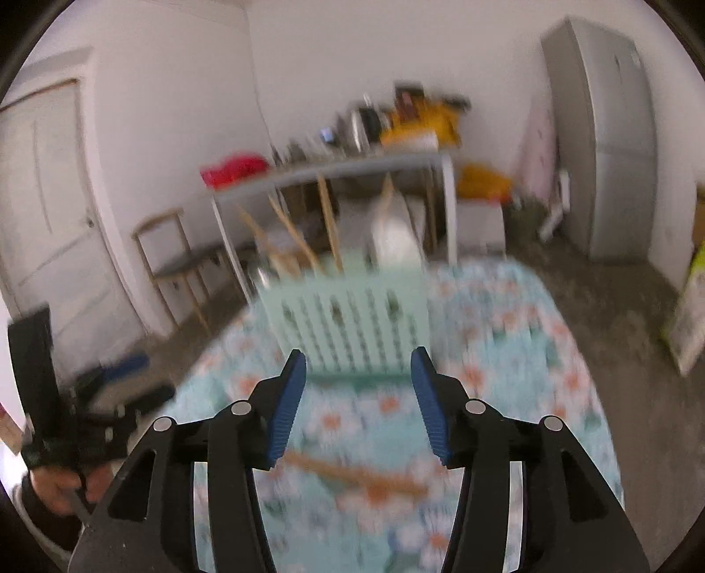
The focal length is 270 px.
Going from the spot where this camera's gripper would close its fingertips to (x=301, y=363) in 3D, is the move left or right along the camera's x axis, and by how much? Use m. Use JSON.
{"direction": "left", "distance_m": 0.026}

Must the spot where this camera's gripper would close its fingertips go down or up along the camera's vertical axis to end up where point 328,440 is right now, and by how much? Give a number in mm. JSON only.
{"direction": "down", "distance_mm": 118}

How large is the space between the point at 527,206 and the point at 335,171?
135.2 centimetres

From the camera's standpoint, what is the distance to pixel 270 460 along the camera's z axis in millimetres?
64

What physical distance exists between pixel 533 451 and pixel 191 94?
234.9 cm

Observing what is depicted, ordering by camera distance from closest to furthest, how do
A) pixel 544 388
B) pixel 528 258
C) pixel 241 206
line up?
pixel 544 388 < pixel 528 258 < pixel 241 206

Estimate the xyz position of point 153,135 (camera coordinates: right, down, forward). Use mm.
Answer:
(-1329, -987, 1141)

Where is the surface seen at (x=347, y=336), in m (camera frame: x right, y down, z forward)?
(-0.013, 0.050, 0.285)

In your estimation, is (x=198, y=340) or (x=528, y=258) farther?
(x=528, y=258)

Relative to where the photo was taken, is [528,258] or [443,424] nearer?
[443,424]

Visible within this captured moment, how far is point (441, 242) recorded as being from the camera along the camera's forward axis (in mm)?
1586

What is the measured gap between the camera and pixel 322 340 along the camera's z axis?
0.968 ft

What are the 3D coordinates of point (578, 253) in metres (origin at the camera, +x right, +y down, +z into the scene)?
(1.506, -0.252, 1.411)

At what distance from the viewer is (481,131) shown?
5.359 ft

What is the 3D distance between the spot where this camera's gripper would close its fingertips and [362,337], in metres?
0.153

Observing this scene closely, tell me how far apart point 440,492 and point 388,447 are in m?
0.069

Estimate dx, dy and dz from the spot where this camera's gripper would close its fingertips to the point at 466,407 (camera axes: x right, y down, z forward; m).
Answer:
(0.032, 0.000, -0.055)

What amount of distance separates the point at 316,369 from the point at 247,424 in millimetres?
254

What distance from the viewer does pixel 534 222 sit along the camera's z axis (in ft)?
5.170

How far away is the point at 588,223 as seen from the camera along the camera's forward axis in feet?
4.068

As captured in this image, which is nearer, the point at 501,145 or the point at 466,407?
the point at 466,407

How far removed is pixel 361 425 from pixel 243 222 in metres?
2.127

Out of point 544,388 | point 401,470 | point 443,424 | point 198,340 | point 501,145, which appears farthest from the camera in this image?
point 501,145

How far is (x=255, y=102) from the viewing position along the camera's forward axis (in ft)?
6.422

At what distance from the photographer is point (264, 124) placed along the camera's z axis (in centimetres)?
211.8

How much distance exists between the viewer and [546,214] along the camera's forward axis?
157.2 cm

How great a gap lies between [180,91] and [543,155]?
104.87 inches
